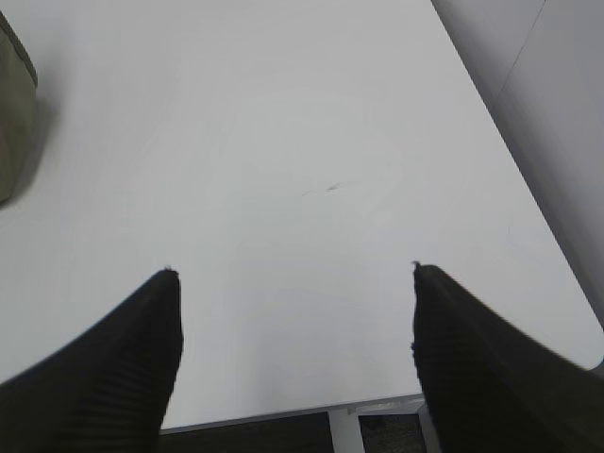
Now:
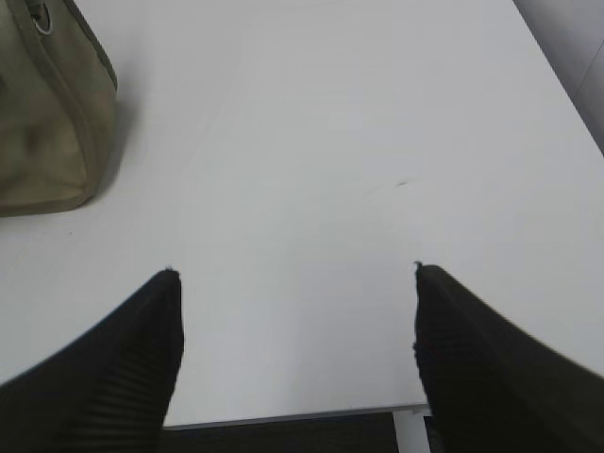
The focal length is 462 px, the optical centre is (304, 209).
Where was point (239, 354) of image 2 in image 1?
hidden
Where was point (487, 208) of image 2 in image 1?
[414, 210]
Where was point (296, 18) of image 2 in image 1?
[230, 20]
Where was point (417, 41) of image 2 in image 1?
[349, 48]
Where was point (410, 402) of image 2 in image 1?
[342, 401]
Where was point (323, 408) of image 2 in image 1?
[256, 412]
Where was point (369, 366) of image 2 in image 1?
[302, 368]
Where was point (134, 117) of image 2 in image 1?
[56, 116]
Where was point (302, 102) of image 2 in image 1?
[236, 104]
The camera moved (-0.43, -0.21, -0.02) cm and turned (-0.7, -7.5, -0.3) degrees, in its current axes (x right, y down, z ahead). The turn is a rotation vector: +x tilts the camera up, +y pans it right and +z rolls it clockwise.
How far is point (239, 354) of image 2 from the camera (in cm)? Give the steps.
Same point in image 1: hidden, so can't triangulate
Depth by eye ≈ 30.9 cm
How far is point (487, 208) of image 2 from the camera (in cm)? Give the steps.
Same point in image 1: (414, 210)
Lens distortion: small
Corrected for the turn = (414, 210) rotated by (0.7, 7.5, 0.3) degrees = (480, 205)
Shift in x = 480 - 487 = -7 px, too small to triangulate
Depth by eye ≈ 35.0 cm
